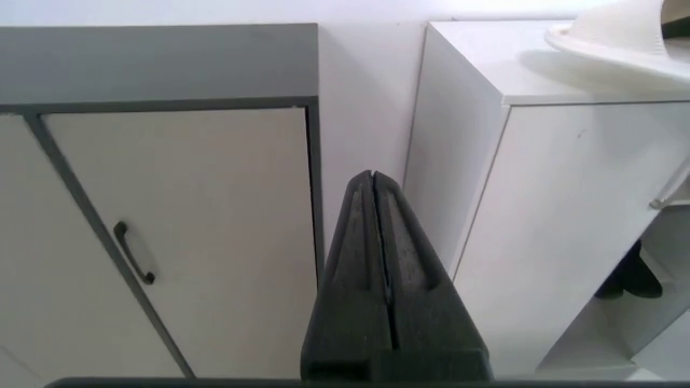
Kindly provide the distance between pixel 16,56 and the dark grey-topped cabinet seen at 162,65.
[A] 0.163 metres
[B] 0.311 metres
[A]

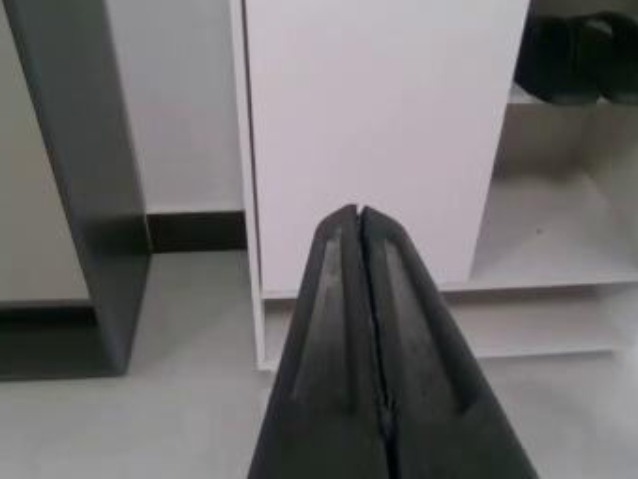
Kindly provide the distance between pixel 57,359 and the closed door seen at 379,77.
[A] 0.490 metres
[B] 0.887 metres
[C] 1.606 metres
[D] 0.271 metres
[A]

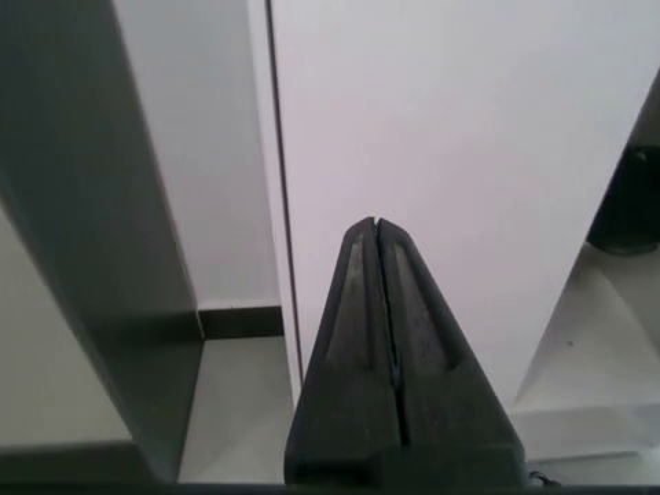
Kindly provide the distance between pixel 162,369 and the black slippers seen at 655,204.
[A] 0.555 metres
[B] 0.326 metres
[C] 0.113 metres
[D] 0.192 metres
[A]

